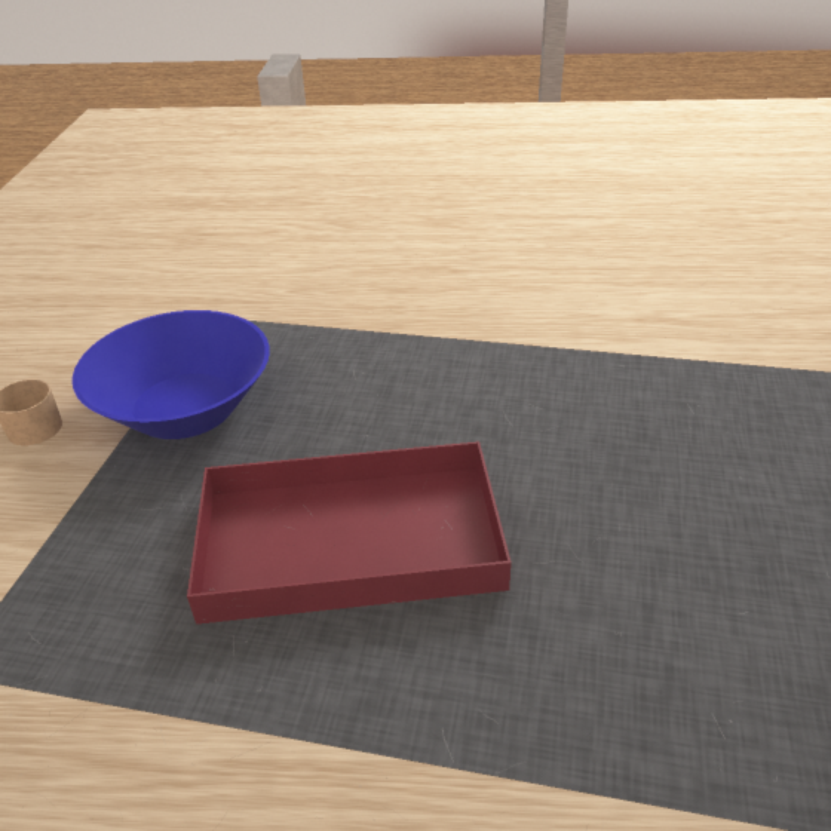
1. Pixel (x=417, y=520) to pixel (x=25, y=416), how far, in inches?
11.7 inches
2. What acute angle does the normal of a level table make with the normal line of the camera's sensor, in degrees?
51 degrees
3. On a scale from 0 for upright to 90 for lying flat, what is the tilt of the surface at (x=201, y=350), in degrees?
37 degrees
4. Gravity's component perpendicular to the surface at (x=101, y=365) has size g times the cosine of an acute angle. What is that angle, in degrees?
54 degrees
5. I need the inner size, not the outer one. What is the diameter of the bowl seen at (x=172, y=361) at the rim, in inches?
5.4 inches
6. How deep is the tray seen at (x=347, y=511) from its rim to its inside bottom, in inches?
0.9 inches
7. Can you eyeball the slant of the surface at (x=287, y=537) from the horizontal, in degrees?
0 degrees
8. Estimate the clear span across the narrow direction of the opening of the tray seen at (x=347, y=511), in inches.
4.1 inches
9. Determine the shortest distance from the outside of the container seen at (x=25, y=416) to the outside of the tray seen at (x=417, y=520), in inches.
5.9 inches
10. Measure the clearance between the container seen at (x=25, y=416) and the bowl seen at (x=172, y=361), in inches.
0.9 inches
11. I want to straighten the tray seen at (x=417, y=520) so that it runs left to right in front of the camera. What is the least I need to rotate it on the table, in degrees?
6 degrees
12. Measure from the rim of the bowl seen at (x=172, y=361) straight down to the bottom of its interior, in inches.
1.6 inches
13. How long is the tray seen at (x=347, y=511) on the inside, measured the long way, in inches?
7.2 inches
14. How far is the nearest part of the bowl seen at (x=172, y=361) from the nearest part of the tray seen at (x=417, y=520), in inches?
1.6 inches
